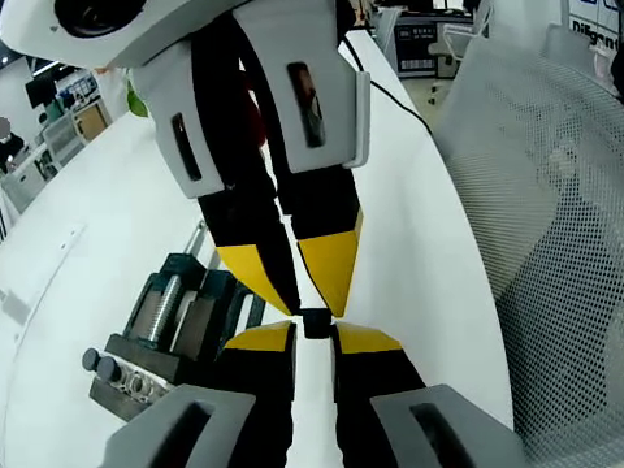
Could you estimate how far pixel (124,280) is from the camera?
Options: 26 centimetres | 47 centimetres
=> 26 centimetres
What's nearer the camera in this picture, pixel (428,187) or pixel (416,338)?
Options: pixel (416,338) | pixel (428,187)
=> pixel (416,338)
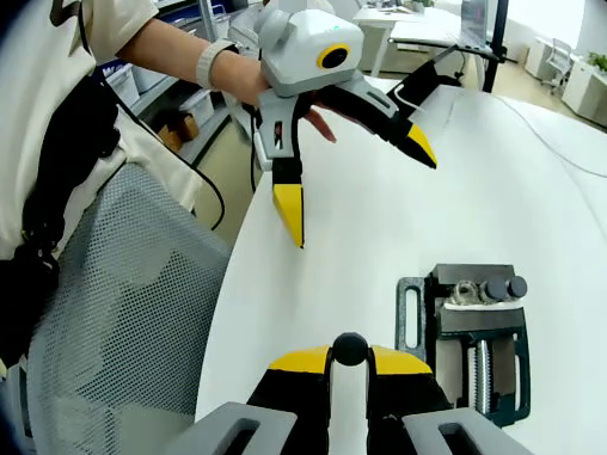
Could you estimate how far the rubber stopper located at (350,349) is from the camera?
Options: 12 centimetres | 21 centimetres | 7 centimetres
=> 12 centimetres
What's nearer the camera in this picture, pixel (209,246) or pixel (423,294)?
Options: pixel (423,294) | pixel (209,246)
=> pixel (423,294)
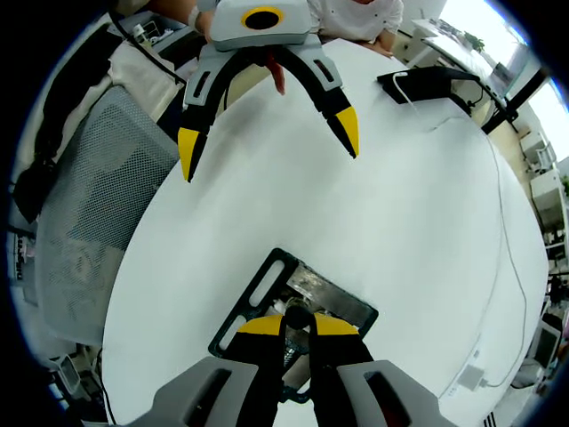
Could you estimate how far the rubber stopper located at (298,313) is from the camera?
Options: 12 centimetres | 45 centimetres | 6 centimetres | 23 centimetres
=> 12 centimetres
What's nearer the camera in this picture, pixel (164,132) or pixel (319,293)?
Options: pixel (319,293) | pixel (164,132)
=> pixel (319,293)
